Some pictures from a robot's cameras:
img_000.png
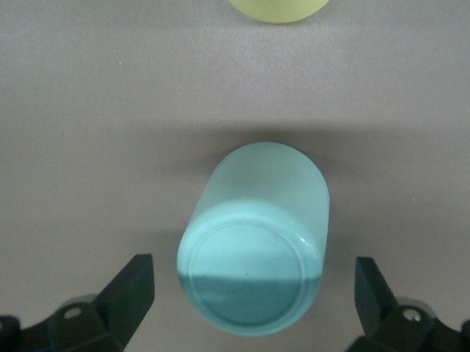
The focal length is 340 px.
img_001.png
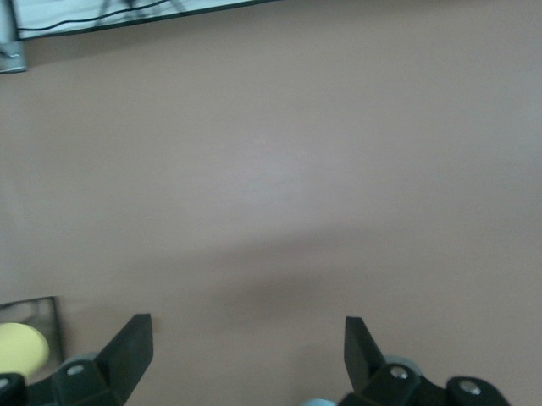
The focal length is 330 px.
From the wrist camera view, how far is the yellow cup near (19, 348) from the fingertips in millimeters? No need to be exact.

402

